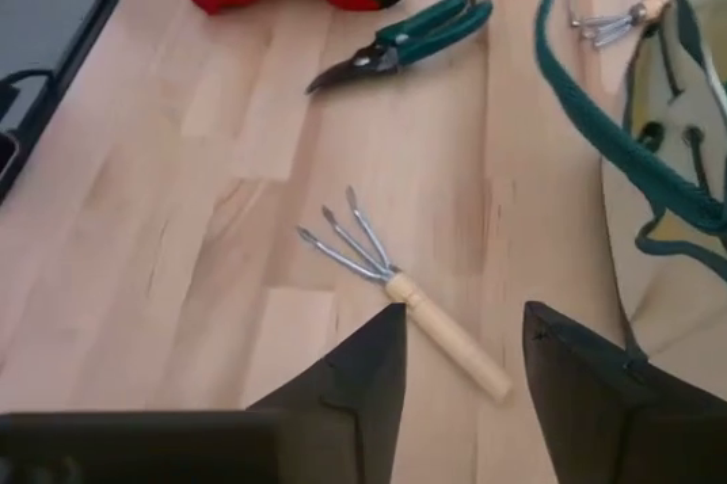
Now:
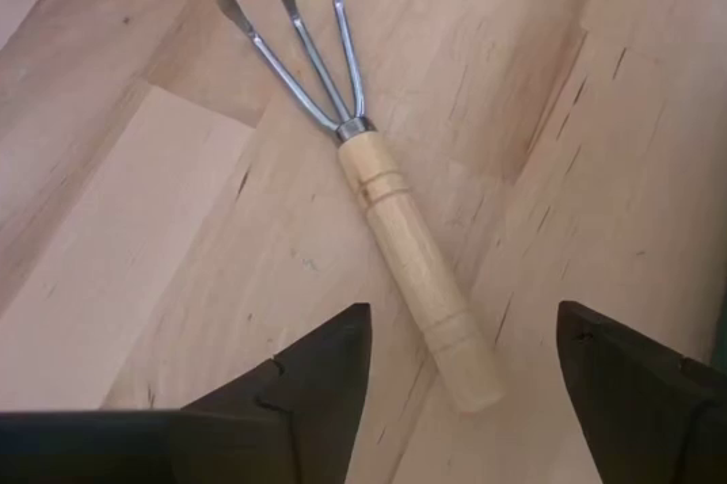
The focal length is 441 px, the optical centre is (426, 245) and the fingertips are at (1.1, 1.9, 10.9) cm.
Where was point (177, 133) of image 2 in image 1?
[292, 309]
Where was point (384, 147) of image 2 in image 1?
[409, 278]
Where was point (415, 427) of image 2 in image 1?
[476, 422]
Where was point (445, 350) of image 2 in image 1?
[476, 371]
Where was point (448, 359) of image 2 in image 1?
[479, 374]
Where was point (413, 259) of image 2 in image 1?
[443, 329]
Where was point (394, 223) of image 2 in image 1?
[427, 315]
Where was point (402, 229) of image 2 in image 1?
[433, 317]
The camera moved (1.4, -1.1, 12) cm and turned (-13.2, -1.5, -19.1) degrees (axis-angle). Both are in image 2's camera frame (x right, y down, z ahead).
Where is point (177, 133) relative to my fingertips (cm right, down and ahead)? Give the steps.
Match in image 1: (292, 309)
Lens distortion: small
Corrected for the turn = (292, 309) rotated by (13.2, 1.5, 19.1) degrees = (307, 163)
Disparity in x = 307 - 177 = 130 px
Pixels from centre = 307 - 426 = -119 px
Depth = (focal length * move right - pixels from centre * move ahead) / disparity = (441 * 1.4 - (-119) * 12) / 130 = (617.4 - (-1428)) / 130 = 2045.4 / 130 = 15.7 cm
Right of the camera = (x - centre x) * depth / focal length = (177 - 426) * 15.7 / 441 = -8.9 cm
Down from the camera = (y - centre y) * depth / focal length = (133 - 245) * 15.7 / 441 = -4.0 cm
From the fingertips = (right, down, depth) - fingertips = (-8.9, -4.0, 15.7) - (1.1, 1.9, 10.9) = (-10.0, -5.9, 4.8) cm
Between the fingers? no
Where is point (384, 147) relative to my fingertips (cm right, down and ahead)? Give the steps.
Match in image 1: (409, 278)
Lens distortion: small
Corrected for the turn = (409, 278) rotated by (13.2, 1.5, 19.1) degrees = (427, 172)
Disparity in x = 427 - 384 = 43 px
Pixels from centre = 427 - 426 = 1 px
Depth = (focal length * move right - pixels from centre * move ahead) / disparity = (441 * 1.4 - 1 * 12) / 43 = (617.4 - 12) / 43 = 605.4 / 43 = 14.1 cm
Right of the camera = (x - centre x) * depth / focal length = (384 - 426) * 14.1 / 441 = -1.3 cm
Down from the camera = (y - centre y) * depth / focal length = (147 - 245) * 14.1 / 441 = -3.1 cm
From the fingertips = (right, down, depth) - fingertips = (-1.3, -3.1, 14.1) - (1.1, 1.9, 10.9) = (-2.4, -5.0, 3.2) cm
Between the fingers? no
